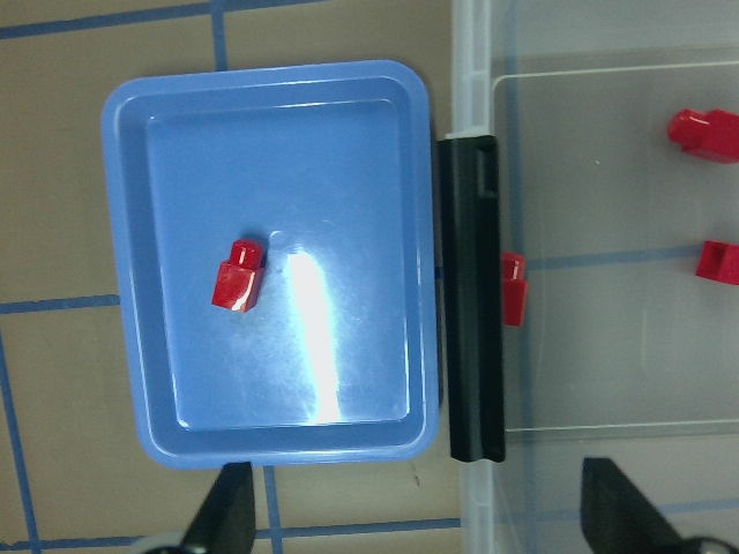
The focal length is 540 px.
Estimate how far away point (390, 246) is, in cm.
46.0
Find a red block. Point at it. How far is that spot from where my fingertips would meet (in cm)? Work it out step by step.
Where the fingertips would meet: pixel (414, 471), depth ≈ 16.0 cm
Red block: pixel (239, 274), depth ≈ 43.7 cm
Forward = object depth - fingertip depth = 43.7 - 16.0 = 27.7 cm
Right of the fingertips ≈ -12.1 cm
Down from the fingertips ≈ -6.2 cm
Total distance = √(forward² + right² + down²) = √(27.7² + (-12.1)² + (-6.2)²) = 30.9 cm
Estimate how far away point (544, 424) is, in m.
0.475
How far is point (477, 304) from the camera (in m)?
0.283
